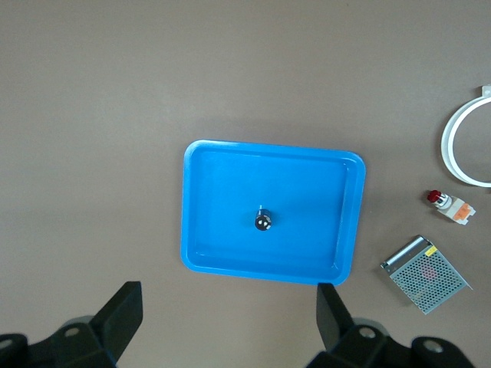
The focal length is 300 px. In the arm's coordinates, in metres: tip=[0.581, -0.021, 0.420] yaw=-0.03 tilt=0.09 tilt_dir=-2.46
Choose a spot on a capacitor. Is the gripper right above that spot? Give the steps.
Capacitor: at (263, 221)
Where the gripper would land: (257, 187)
Offset right in the image ≈ 0.011 m
Offset up in the image ≈ -0.057 m
Image right, in the arm's axes = (cos(yaw), sin(yaw)) = (cos(-0.03), sin(-0.03)) = (1.000, -0.030)
Image up, in the arm's axes = (-sin(yaw), cos(yaw)) = (0.030, 1.000)
Move = offset right · image right + offset up · image up = 0.011 · (1.000, -0.030) + (-0.057) · (0.030, 1.000) = (0.009, -0.057) m
Target = tip + move = (0.581, -0.021) + (0.009, -0.057) = (0.590, -0.078) m
Length of the move = √(0.009² + (-0.057)²) = 0.058 m
Lined up (within 0.02 m)? 0.058 ≥ 0.02, so no
